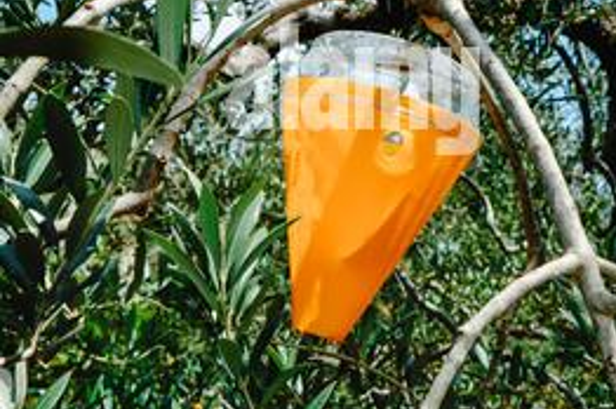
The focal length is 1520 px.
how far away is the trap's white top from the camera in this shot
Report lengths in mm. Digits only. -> 1276
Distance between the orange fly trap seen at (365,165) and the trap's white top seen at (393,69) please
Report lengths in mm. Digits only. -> 231
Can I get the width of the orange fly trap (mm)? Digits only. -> 121
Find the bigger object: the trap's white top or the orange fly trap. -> orange fly trap
